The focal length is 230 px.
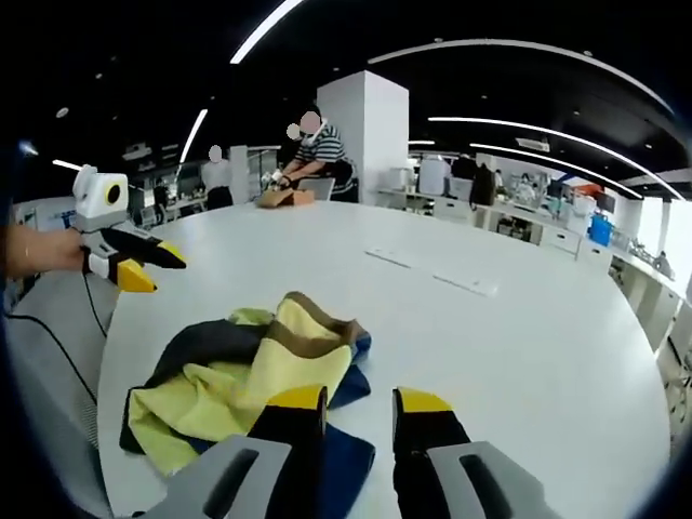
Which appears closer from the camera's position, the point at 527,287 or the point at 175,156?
the point at 527,287

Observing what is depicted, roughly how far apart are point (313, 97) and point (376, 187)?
7.591ft

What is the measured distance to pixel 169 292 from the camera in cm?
34.6

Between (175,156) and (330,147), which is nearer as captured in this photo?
(330,147)

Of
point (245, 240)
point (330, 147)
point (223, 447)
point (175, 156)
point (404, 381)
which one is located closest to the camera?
point (223, 447)

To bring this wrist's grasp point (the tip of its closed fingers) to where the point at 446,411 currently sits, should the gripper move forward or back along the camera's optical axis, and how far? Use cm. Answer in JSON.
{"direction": "back", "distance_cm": 5.0}

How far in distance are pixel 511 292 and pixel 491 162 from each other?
5.759 meters

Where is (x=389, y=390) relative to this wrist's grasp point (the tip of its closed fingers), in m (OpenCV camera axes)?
(0.022, 0.047, 0.065)

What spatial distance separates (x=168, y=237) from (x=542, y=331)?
1.293 m

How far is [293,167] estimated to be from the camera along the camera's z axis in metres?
1.561

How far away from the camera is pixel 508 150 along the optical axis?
4091mm

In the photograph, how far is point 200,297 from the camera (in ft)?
1.090

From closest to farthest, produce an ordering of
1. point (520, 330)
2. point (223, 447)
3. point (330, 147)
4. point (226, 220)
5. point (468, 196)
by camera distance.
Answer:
point (223, 447), point (520, 330), point (226, 220), point (330, 147), point (468, 196)

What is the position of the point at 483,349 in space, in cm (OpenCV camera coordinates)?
(15.5, 8.4, 23.5)

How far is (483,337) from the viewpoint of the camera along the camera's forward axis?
0.256 meters

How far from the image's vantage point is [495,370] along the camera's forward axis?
20.2cm

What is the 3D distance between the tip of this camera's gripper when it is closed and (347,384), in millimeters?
73

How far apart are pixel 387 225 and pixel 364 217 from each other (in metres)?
0.154

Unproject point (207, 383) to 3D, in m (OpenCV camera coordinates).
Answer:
(-0.122, 0.086, 0.147)

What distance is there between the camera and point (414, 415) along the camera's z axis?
0.257 ft

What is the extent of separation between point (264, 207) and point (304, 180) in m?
0.491

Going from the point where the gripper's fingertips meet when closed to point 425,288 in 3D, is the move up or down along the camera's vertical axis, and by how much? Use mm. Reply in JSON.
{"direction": "up", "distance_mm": 41}

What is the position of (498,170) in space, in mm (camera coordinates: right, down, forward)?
(3514, -2663, 4293)

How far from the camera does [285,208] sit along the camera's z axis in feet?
3.949

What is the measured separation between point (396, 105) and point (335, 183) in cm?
229.5

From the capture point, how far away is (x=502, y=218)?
3.772 metres

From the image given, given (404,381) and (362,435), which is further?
(404,381)
